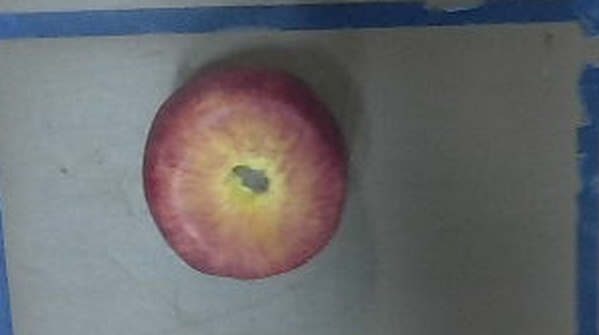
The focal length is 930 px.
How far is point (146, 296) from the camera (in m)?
0.378
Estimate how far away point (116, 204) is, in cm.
37.1
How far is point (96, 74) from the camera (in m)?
0.361
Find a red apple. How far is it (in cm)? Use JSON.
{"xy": [244, 150], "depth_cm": 30.9}
